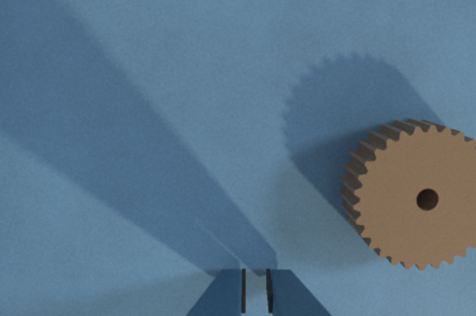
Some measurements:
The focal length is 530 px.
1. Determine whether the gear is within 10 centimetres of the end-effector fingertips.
Yep.
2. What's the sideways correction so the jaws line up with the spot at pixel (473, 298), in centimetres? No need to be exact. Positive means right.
+6
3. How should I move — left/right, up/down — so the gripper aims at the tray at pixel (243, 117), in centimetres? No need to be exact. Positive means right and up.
+0, +4
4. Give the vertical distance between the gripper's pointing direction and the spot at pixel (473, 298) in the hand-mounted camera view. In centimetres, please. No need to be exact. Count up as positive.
-1
